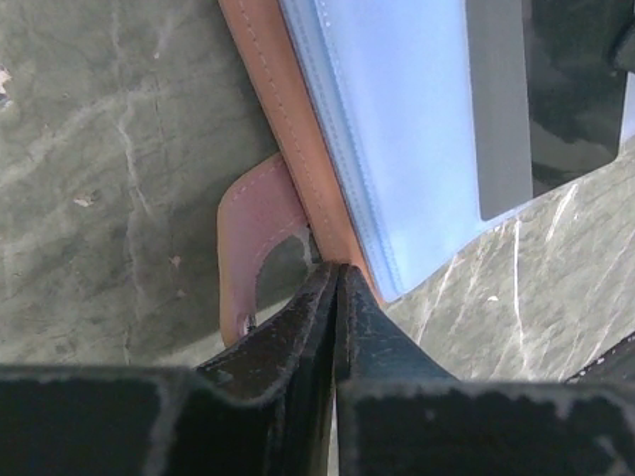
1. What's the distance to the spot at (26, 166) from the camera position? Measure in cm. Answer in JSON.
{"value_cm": 10.4}
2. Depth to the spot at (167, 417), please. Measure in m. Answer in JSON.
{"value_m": 0.034}
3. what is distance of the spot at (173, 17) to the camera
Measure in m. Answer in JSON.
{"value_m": 0.103}
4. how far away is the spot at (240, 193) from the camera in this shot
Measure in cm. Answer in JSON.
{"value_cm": 12.5}
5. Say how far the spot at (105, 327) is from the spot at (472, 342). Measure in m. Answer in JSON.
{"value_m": 0.137}
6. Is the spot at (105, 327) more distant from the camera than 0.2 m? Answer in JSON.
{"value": false}
